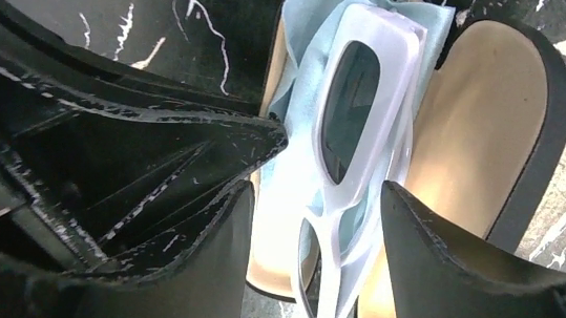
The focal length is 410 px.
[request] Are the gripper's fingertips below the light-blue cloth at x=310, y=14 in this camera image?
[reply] Yes
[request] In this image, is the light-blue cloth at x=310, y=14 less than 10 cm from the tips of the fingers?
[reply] Yes
